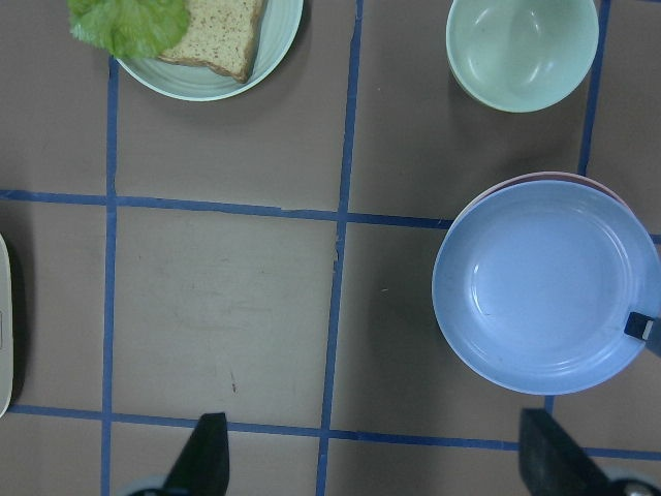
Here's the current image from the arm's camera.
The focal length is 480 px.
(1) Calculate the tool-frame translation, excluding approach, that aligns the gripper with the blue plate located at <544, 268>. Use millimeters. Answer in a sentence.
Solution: Shift 207 mm right and 3 mm up.
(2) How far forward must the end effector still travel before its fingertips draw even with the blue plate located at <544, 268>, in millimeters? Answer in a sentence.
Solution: That'd be 338 mm.
